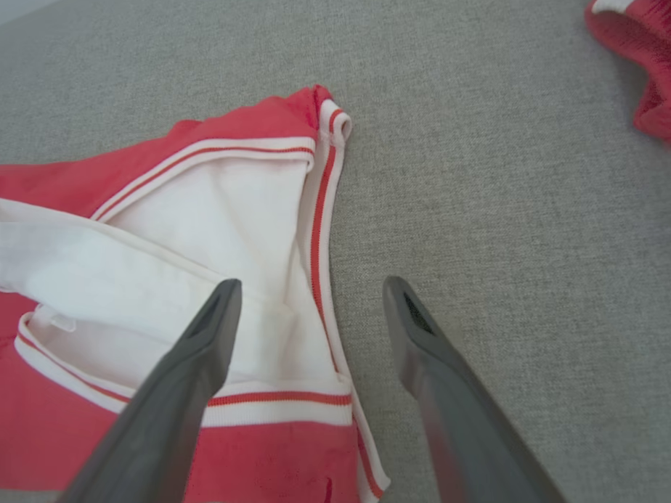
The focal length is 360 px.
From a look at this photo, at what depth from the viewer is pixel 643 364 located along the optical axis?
0.412 ft

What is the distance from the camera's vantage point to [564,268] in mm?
140

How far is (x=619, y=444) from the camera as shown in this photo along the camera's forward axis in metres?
0.120

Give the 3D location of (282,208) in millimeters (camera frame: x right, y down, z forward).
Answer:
(-22, -18, 154)

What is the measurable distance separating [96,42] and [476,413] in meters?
0.336

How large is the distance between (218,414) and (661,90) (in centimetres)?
21.2

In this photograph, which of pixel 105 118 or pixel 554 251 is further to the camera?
pixel 105 118

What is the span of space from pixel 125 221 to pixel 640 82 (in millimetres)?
241

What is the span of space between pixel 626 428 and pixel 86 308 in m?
0.213

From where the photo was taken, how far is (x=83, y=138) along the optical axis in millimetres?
217

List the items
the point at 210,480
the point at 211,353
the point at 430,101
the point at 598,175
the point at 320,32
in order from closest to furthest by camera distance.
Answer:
1. the point at 211,353
2. the point at 210,480
3. the point at 598,175
4. the point at 430,101
5. the point at 320,32

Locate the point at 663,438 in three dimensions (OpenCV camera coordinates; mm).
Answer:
(115, 65, 118)

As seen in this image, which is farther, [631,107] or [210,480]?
[631,107]

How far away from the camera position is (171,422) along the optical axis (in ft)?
0.207

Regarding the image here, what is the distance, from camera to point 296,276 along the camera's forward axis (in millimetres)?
148

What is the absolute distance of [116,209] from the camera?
16.3 cm

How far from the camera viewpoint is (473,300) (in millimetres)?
142

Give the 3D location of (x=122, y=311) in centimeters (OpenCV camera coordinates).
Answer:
(-8.8, 2.4, 14.2)

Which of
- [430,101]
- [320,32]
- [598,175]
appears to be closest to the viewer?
[598,175]

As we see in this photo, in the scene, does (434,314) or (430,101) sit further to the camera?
(430,101)

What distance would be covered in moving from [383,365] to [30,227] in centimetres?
15.6

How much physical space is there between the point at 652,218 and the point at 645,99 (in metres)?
0.053

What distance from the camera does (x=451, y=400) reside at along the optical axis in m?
0.070
